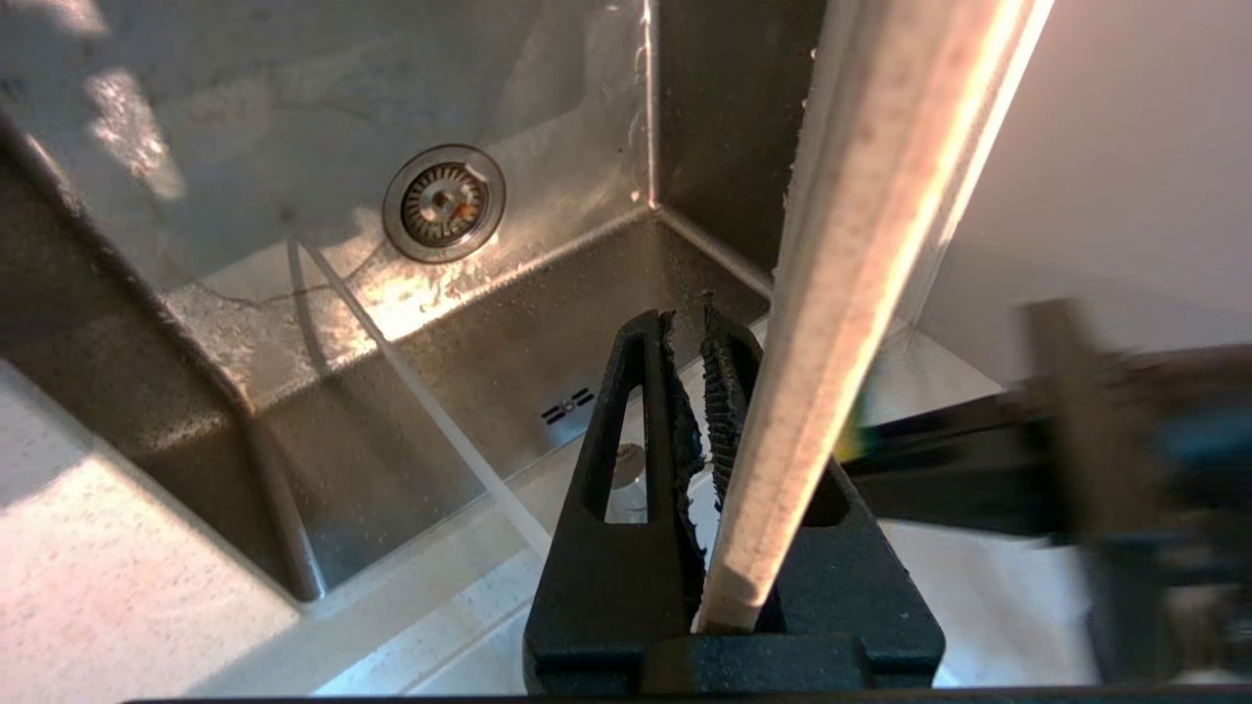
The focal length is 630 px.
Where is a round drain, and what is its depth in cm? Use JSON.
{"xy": [445, 192], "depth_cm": 56.8}
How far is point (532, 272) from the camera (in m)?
0.680
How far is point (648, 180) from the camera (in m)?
0.702
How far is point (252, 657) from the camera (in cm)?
43.3
